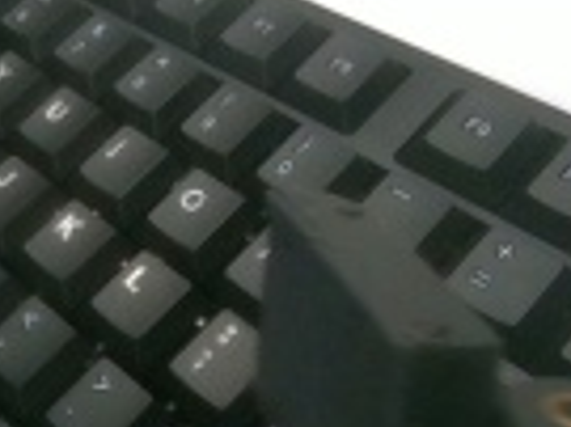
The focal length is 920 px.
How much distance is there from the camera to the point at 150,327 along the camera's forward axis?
0.506 ft

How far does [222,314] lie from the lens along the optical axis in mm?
156

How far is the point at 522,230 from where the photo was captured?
162 mm

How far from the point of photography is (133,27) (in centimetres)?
20.0

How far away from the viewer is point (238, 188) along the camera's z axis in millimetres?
175

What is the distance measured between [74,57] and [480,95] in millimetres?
81

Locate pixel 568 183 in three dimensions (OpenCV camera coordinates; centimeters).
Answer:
(4.3, -0.5, 16.3)

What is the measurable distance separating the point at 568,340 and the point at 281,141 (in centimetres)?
6.2

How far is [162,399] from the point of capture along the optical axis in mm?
151

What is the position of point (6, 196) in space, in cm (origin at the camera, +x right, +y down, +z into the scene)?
(-5.4, -0.3, 17.5)

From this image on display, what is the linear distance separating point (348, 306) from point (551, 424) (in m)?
0.018

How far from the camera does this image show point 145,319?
0.510ft

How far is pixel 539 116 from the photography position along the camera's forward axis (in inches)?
6.91

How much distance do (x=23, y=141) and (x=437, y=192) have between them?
3.15 inches

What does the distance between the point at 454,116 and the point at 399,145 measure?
0.010 m

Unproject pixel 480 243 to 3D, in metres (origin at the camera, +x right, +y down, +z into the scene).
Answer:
(0.029, 0.005, 0.158)

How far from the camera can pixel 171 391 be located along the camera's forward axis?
0.150 meters

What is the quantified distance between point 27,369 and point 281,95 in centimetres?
7.5
